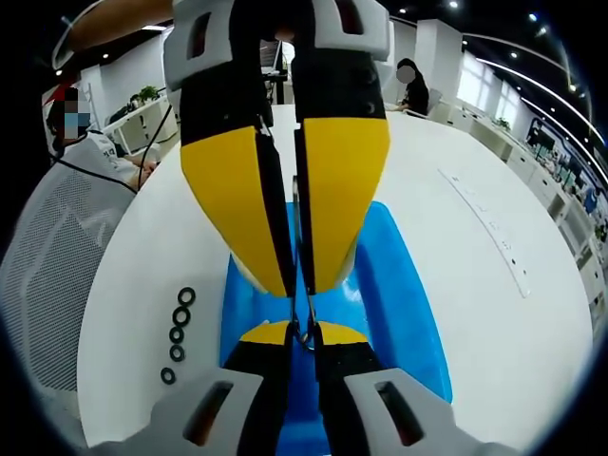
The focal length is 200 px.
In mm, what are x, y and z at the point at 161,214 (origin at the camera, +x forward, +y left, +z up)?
(224, 197, 25)

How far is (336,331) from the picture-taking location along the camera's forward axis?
0.091m

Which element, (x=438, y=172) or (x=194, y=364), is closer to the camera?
(x=194, y=364)

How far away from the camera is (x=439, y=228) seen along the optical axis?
0.218 meters

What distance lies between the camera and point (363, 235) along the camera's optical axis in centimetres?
18.1

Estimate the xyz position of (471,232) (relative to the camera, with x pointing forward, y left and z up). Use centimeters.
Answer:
(21.5, -23.8, 0.0)

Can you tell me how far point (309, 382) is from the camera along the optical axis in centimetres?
11.1

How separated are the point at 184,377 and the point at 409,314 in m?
0.172

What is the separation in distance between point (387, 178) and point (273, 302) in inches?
9.74

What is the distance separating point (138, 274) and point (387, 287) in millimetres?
248

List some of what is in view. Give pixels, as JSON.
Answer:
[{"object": "tweezers", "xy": [311, 305]}]

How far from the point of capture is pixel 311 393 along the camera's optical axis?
4.13 inches

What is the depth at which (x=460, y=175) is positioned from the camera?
32.4cm

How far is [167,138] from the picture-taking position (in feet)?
8.094

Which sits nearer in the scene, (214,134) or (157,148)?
(214,134)

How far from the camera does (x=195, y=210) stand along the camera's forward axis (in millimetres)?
228

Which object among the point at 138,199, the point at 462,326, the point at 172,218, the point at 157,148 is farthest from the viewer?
the point at 157,148

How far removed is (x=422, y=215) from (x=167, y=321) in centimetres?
31.0
